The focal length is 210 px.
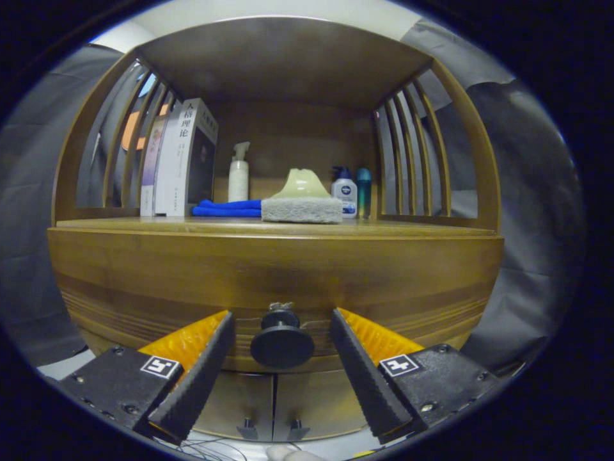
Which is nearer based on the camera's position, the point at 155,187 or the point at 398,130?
the point at 155,187

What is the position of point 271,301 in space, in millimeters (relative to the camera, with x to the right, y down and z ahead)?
(-23, 55, 131)

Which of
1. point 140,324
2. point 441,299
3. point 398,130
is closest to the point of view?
point 140,324

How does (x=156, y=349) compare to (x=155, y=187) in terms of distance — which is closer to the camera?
(x=156, y=349)

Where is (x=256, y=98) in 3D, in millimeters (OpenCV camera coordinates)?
(-121, -405, 425)

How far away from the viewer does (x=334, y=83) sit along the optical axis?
0.36 meters

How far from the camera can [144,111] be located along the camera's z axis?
22.4cm

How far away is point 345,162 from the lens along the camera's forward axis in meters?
0.50

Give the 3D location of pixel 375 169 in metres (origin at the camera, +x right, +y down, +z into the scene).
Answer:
(0.186, -0.183, 0.506)

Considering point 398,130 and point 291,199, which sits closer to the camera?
point 291,199

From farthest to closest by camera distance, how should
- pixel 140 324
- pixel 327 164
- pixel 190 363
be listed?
pixel 327 164 → pixel 140 324 → pixel 190 363

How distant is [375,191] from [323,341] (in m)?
0.46

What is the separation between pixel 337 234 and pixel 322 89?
0.48 metres

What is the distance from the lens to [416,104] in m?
0.30

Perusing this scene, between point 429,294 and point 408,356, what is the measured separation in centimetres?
11.0

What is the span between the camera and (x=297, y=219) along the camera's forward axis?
0.16 meters

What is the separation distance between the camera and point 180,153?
0.922 feet

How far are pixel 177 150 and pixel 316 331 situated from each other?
36.8cm

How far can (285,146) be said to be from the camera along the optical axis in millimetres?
470

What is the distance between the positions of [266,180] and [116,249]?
15.66 inches

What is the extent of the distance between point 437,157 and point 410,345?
1.091ft

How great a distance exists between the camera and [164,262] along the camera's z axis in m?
0.12

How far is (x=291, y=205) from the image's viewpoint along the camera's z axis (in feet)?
0.51
